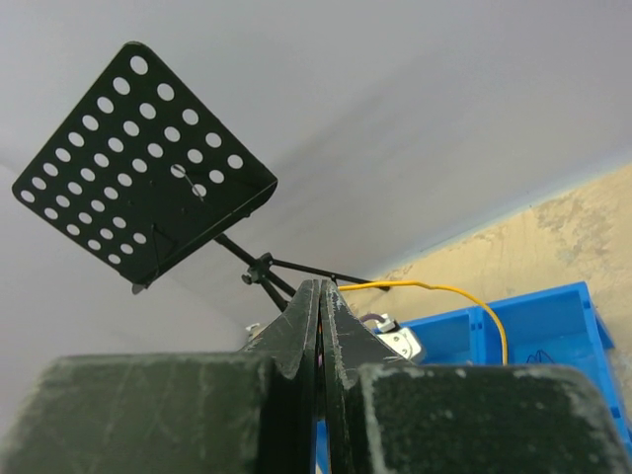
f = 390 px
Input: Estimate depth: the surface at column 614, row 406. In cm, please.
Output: Around 41.2 cm.
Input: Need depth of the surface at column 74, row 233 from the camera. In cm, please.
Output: Around 69.6 cm.
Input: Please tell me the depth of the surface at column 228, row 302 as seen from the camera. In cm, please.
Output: Around 120.6 cm.
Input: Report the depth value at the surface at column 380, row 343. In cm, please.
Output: Around 8.7 cm.
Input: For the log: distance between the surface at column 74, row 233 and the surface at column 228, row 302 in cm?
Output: Around 57.0 cm.
